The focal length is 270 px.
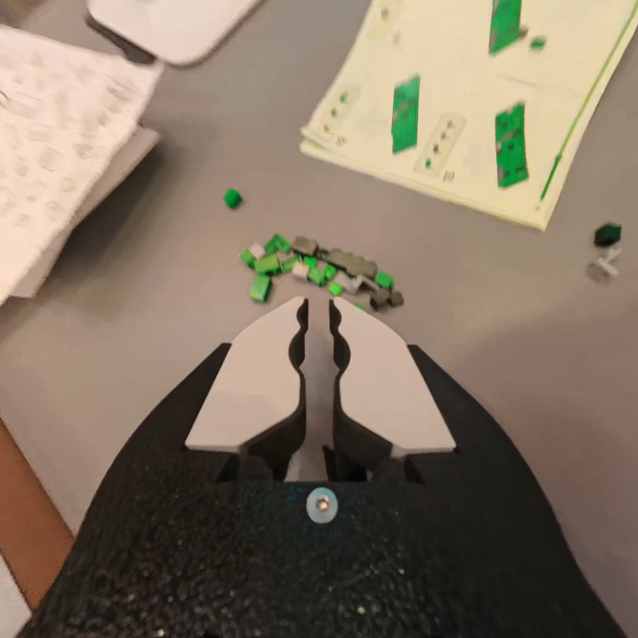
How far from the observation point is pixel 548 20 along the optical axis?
18.4 centimetres

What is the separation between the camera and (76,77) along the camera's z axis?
0.186 metres

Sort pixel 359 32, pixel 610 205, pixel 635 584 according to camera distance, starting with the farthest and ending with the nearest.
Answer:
1. pixel 359 32
2. pixel 610 205
3. pixel 635 584

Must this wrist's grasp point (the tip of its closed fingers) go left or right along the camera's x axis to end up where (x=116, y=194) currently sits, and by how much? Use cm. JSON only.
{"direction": "left", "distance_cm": 16.4}

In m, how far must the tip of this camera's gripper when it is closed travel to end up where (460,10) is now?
0.246

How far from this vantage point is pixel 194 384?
0.259ft

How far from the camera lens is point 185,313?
0.187 meters

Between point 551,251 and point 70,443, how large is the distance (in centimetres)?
33.1

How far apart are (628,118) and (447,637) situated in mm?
294

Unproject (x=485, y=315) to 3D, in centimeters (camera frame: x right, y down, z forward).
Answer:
(10.1, -0.2, 16.3)

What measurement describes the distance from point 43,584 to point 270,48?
0.395 meters

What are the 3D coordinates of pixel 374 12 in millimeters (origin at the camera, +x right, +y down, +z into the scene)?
(44, -240, 209)

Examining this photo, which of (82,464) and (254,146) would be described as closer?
(82,464)

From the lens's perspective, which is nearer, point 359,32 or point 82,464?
point 82,464

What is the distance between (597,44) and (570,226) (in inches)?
5.03

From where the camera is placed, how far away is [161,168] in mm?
217

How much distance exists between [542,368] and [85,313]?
0.995 ft

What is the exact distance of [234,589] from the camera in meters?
0.040

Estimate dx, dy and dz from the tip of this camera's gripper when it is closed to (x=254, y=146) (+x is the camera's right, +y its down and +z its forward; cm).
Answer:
(-5.1, -12.7, 6.7)

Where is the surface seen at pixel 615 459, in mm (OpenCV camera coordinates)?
(154, 73, 138)

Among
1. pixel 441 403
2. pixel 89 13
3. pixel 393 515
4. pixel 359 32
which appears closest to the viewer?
pixel 393 515

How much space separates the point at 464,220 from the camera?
0.582ft

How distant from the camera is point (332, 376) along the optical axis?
0.166 m

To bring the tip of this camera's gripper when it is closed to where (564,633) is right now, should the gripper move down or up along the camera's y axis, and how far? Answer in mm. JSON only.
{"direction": "down", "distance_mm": 52}

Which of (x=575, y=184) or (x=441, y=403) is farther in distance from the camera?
(x=575, y=184)

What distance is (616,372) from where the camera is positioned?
0.147 m

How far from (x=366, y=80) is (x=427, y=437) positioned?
0.258 m
